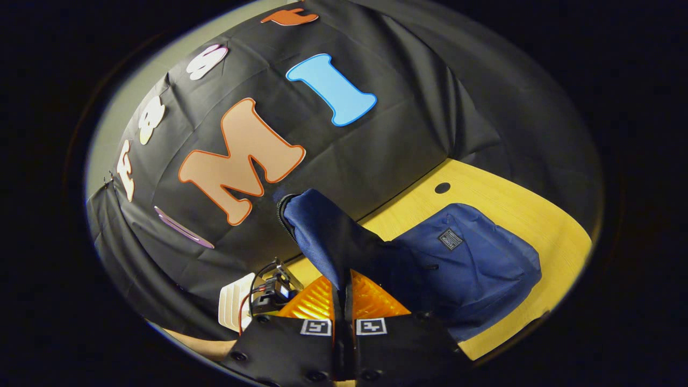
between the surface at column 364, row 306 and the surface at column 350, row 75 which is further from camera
The surface at column 350, row 75.
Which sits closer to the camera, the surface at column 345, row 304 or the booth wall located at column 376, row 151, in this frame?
The surface at column 345, row 304.
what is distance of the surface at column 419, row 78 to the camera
40.9 cm.
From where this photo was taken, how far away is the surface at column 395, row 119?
47.9 cm.
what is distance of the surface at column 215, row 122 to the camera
38.4 cm.
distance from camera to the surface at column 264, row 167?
46.4 cm.
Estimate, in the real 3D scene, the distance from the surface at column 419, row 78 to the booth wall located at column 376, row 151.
35.5 cm.
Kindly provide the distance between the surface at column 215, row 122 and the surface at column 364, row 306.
62.7 cm.
